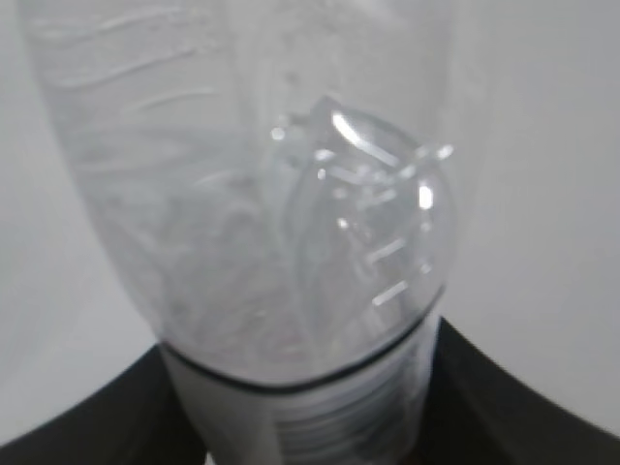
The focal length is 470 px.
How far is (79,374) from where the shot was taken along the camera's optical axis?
33.6cm

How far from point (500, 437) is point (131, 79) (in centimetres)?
31.9

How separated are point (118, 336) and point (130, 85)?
0.20 metres

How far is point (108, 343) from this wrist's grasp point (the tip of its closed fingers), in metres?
0.30

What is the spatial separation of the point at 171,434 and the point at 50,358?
28.2cm

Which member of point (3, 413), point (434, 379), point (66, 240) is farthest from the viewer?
point (66, 240)

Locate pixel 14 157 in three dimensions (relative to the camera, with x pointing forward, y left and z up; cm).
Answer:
(29.6, 18.4, 3.6)

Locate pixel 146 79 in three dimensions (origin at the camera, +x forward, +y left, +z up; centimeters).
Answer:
(32.1, 11.1, 9.1)

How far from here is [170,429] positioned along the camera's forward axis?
7.7cm

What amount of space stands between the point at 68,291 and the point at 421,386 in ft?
1.00

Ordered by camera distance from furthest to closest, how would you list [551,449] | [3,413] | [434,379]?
[3,413] > [434,379] > [551,449]

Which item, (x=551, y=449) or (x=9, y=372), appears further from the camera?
(x=9, y=372)

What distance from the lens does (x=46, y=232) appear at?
31.7 centimetres

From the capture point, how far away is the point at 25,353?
11.44 inches

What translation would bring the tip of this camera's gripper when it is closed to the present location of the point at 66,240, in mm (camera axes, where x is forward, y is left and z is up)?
(213, 170, 8)

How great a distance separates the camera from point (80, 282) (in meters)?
0.35

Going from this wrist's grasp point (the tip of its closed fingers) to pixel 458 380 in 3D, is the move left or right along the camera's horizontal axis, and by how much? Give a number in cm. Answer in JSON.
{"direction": "right", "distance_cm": 2.6}

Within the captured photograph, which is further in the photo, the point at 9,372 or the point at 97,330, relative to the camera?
the point at 97,330

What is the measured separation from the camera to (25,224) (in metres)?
0.30

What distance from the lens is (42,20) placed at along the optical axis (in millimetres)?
307

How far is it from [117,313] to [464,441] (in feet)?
1.19

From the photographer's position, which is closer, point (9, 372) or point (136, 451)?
point (136, 451)

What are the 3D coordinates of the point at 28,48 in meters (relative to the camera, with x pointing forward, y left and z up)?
(0.308, 0.182, 0.107)

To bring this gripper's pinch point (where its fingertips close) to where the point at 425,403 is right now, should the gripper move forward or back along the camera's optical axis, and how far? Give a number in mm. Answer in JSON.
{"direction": "back", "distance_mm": 27}

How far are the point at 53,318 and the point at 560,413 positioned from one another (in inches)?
12.74

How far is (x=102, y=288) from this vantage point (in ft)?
1.21

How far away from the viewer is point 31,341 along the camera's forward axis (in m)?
0.30
